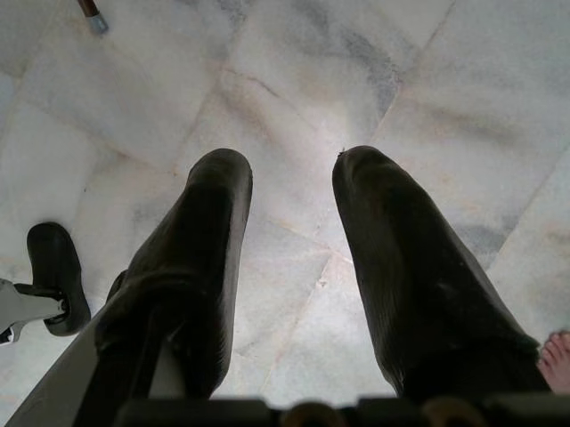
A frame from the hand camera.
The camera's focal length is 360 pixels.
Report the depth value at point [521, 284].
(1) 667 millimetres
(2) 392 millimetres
1
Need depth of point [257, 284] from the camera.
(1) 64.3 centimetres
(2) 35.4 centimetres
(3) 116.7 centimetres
1
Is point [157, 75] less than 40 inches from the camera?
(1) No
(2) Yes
2
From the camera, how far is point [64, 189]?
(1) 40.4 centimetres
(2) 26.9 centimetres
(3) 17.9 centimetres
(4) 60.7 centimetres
4
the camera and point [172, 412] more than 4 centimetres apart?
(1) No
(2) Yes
2
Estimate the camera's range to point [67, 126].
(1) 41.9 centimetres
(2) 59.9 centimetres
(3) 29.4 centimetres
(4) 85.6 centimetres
2
